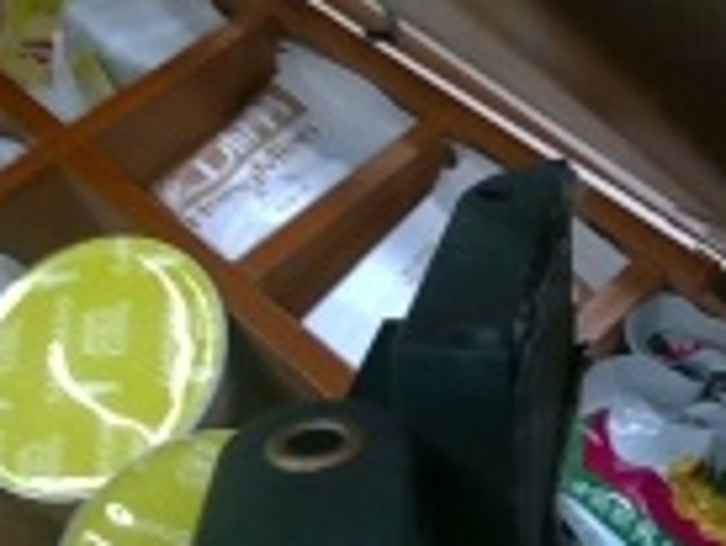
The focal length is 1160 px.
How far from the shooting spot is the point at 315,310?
0.256m

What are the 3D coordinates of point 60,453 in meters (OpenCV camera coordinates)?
(-0.054, 0.033, 0.240)

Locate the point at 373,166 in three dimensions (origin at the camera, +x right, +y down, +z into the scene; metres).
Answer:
(0.003, -0.023, 0.260)

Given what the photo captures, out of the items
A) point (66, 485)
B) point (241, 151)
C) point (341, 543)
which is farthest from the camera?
point (241, 151)

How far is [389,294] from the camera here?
0.251 m

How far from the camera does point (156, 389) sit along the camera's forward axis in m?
0.240

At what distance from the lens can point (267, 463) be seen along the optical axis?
0.233 ft

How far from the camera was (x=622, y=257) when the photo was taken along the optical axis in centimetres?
23.3

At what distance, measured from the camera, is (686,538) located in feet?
0.651

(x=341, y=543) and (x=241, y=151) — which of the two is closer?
(x=341, y=543)

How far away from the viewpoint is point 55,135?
285 mm

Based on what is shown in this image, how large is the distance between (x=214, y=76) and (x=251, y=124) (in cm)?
1.4

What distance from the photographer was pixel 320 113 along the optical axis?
0.294 metres

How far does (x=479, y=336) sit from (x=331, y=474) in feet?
0.038

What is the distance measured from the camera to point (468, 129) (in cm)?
26.0

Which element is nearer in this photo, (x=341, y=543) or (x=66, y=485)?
(x=341, y=543)

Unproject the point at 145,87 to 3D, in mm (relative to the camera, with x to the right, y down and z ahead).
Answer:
(-49, -44, 291)

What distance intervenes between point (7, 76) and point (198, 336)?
9.9 centimetres

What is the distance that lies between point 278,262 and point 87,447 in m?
0.049

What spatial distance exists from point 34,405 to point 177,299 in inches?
1.27

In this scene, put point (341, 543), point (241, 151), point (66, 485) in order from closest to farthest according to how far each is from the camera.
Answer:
1. point (341, 543)
2. point (66, 485)
3. point (241, 151)
